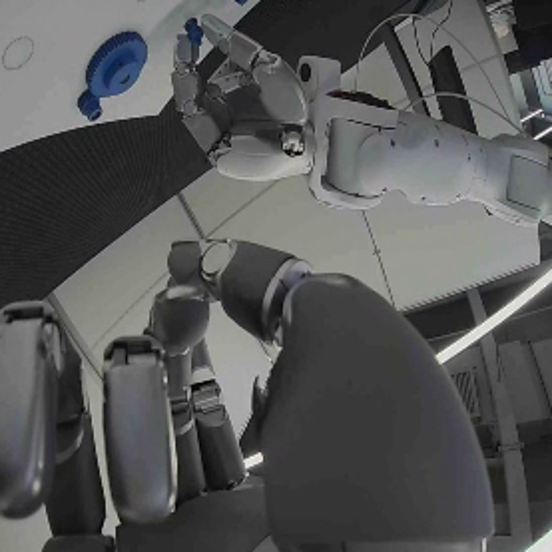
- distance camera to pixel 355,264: 1.56 meters
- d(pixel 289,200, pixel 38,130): 1.46 meters
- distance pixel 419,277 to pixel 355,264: 0.38 meters
